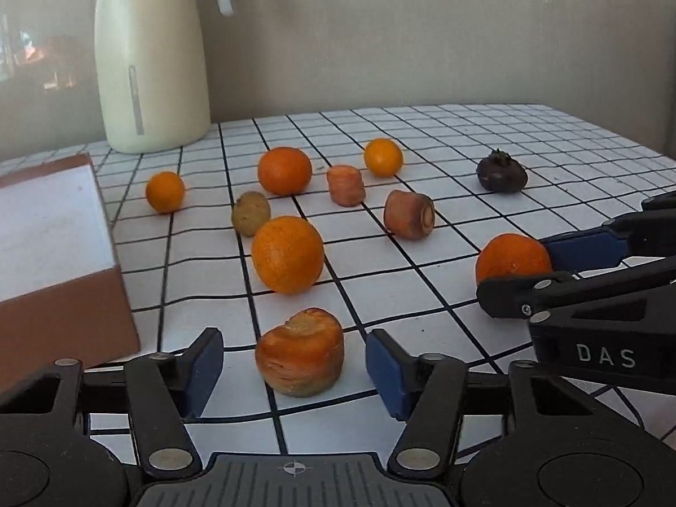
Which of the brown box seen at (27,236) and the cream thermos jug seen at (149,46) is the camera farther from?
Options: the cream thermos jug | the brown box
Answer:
the cream thermos jug
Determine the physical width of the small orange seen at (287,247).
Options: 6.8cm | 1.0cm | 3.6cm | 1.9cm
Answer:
3.6cm
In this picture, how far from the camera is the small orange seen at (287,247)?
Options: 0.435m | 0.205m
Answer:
0.205m
